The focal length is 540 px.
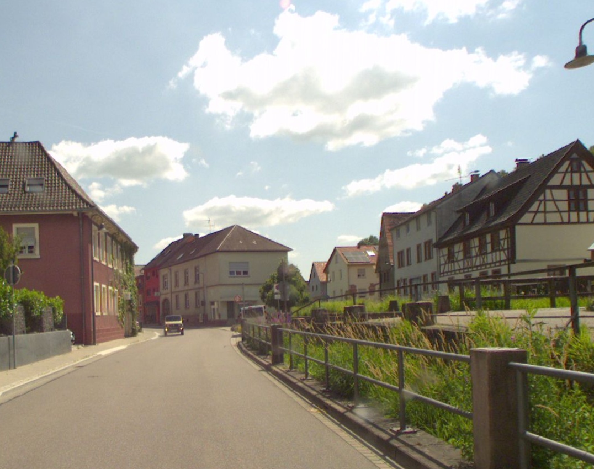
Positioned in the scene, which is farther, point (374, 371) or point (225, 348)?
point (225, 348)

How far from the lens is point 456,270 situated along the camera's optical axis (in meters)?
48.3

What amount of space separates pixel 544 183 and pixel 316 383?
34.4 metres

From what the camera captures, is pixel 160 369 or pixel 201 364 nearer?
pixel 160 369

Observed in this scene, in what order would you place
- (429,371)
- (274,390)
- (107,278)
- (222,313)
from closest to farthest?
(429,371)
(274,390)
(107,278)
(222,313)

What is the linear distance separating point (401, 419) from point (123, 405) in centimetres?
437

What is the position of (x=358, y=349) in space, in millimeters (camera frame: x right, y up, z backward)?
(1022, -2038, -9808)

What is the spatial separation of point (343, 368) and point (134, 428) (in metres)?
3.63

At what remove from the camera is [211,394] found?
32.4 ft

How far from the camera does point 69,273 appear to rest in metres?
27.1

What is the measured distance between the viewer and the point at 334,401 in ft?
28.1

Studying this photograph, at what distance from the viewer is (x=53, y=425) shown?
21.5 feet

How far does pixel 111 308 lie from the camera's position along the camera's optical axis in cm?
3336

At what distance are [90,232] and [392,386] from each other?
25.1 m

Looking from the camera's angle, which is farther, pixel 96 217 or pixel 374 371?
pixel 96 217

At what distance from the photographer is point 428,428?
21.8ft

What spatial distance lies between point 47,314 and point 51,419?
44.4 feet

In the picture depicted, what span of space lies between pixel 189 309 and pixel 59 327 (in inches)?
1887

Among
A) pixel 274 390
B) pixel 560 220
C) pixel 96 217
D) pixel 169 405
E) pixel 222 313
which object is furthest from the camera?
pixel 222 313

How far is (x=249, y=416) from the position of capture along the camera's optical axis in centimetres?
770

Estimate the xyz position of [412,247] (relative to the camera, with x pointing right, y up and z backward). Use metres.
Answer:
(10.98, -1.57, -58.58)

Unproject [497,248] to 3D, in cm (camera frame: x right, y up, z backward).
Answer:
(1351, -127, -4223)

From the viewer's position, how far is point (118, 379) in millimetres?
11944
